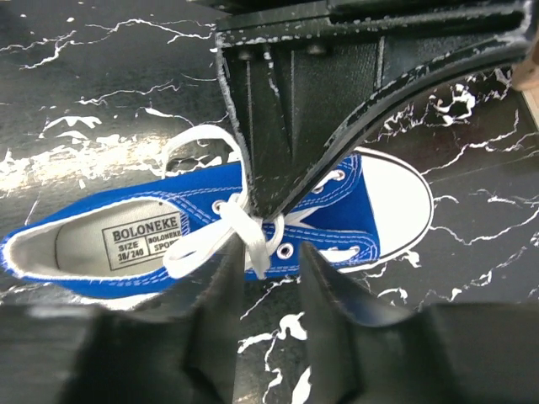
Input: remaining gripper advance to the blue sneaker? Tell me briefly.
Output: 0.036 m more.
